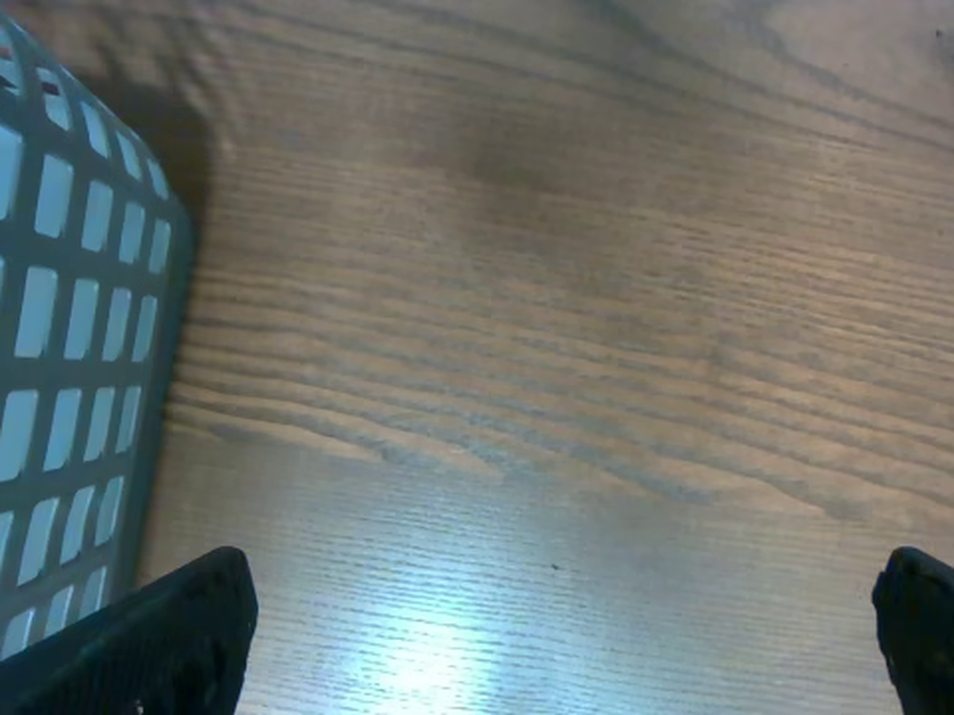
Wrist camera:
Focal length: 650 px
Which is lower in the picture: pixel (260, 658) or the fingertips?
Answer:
pixel (260, 658)
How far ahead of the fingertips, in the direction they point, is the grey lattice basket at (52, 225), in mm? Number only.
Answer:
115
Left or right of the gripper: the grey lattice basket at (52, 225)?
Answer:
left
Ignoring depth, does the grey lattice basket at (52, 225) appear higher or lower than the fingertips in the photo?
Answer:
higher
